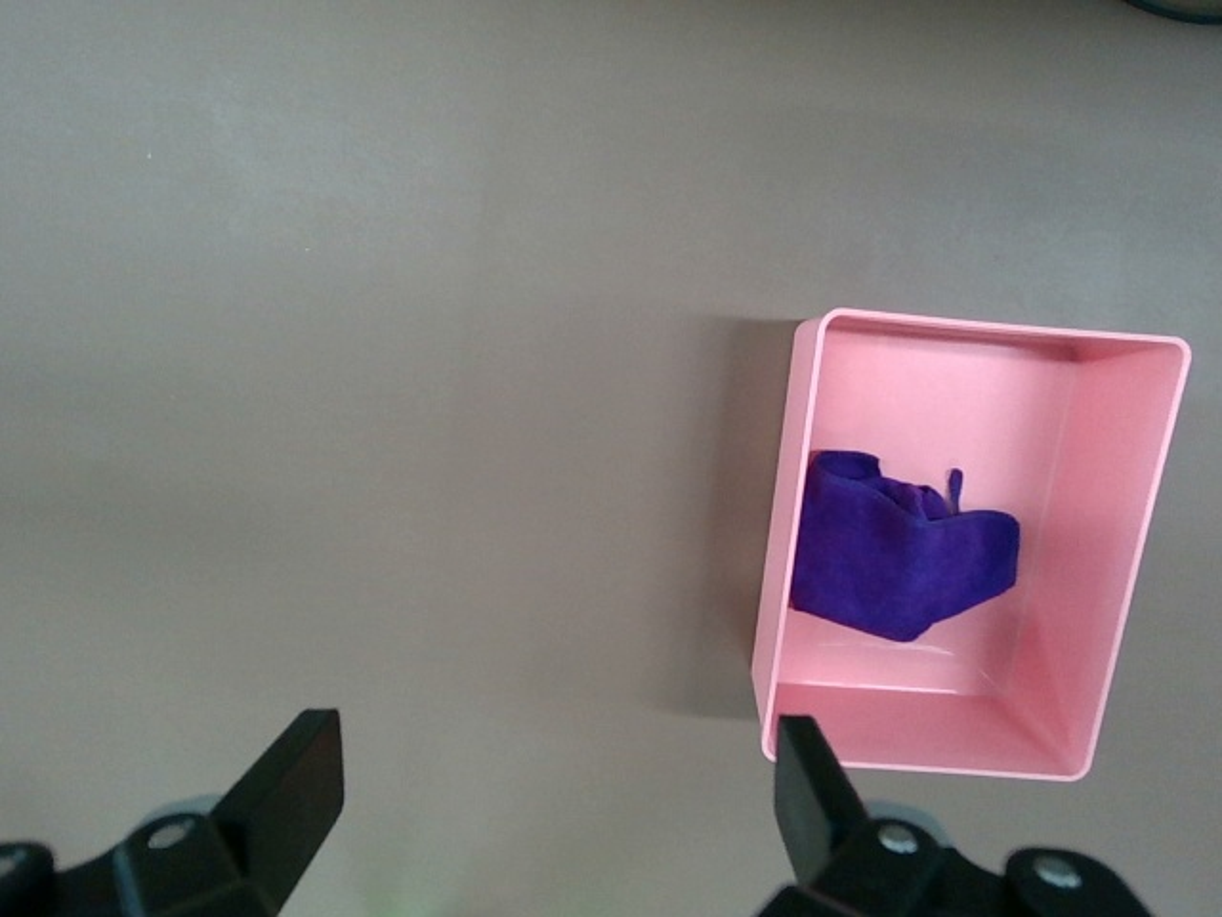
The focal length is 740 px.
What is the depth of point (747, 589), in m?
0.608
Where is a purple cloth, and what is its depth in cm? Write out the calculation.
Pixel: (892, 562)
Endpoints: (889, 639), (919, 485)
Span in the image = √((919 − 889)² + (639 − 485)²) = 157 px
Actual span ≈ 12.5 cm
Distance from the camera = focal length × actual span ÷ span in the image = 740 × 12.5 ÷ 157 = 58.9 cm
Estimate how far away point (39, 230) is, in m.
0.547
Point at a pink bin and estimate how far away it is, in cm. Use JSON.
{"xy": [1054, 419], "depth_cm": 57.7}
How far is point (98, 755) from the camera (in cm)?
63.9
